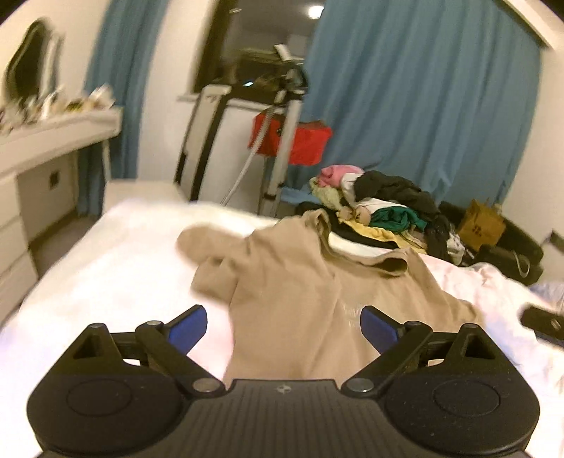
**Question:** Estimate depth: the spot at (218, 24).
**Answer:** 123.2 centimeters

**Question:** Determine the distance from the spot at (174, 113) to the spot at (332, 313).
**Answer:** 163.3 centimeters

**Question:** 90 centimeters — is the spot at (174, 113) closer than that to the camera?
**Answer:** no

